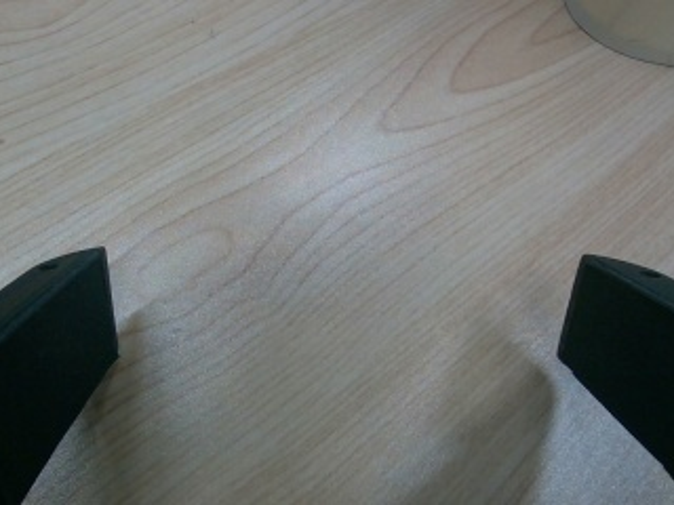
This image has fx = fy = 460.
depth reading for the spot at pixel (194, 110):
123 mm
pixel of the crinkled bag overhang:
not in frame
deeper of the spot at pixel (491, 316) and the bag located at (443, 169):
bag not visible
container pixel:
(658, 32)
